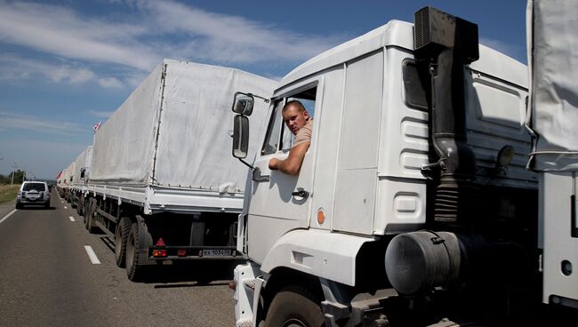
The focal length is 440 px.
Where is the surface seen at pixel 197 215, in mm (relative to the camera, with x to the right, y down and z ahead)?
(-1488, 849, 7109)

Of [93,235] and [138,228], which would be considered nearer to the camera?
[138,228]

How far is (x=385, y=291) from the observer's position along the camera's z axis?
2684 mm

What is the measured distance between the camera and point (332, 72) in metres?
3.19

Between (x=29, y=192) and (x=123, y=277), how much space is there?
22.6m

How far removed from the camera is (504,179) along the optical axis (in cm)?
308

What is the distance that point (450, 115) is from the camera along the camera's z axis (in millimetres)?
2680

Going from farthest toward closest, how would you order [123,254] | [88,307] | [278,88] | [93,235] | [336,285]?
[93,235] → [123,254] → [88,307] → [278,88] → [336,285]

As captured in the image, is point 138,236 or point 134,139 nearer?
point 138,236

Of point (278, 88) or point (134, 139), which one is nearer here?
point (278, 88)

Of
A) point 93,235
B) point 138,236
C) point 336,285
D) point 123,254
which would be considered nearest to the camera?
point 336,285

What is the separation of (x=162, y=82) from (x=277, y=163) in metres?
4.40

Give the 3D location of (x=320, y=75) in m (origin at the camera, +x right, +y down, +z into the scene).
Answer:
(0.24, -0.66, 3.30)

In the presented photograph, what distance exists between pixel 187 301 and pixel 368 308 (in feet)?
14.5

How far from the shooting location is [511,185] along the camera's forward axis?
3.13 meters

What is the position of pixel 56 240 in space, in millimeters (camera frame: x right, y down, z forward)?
(-6551, 2167, 12266)

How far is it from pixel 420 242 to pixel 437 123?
0.80 metres

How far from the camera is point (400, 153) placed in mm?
2639

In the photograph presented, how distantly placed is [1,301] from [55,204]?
2993cm

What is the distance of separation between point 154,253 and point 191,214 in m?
0.85

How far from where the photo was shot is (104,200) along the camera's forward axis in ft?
38.3

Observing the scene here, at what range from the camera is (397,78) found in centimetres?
273

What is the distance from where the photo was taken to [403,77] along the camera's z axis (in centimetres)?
276
